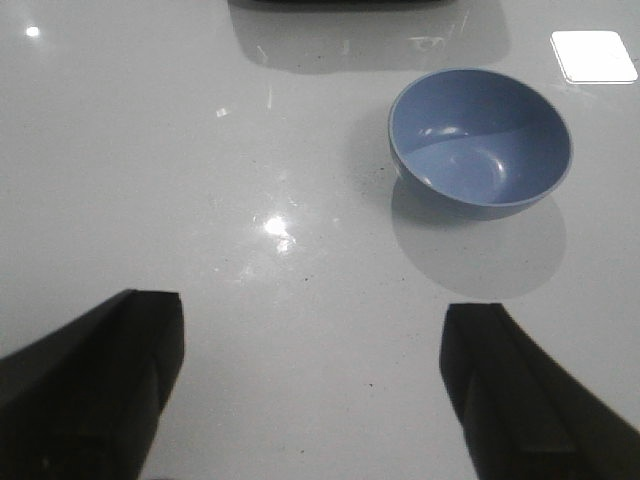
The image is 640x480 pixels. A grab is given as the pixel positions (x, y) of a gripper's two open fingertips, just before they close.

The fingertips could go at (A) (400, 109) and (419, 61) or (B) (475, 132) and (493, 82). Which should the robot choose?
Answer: B

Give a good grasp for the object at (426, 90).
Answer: [[425, 242], [445, 185]]

